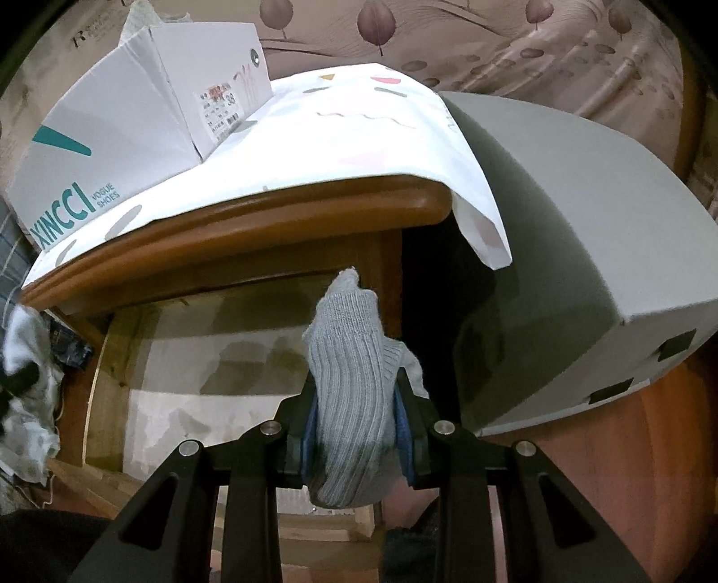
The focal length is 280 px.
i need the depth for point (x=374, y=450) 8.6 cm, roughly.
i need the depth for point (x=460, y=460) 6.1 cm, roughly.
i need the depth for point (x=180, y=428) 26.5 cm, roughly.
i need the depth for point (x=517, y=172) 16.3 cm, roughly.
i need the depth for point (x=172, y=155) 13.0 cm, roughly.
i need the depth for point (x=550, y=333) 14.9 cm, roughly.
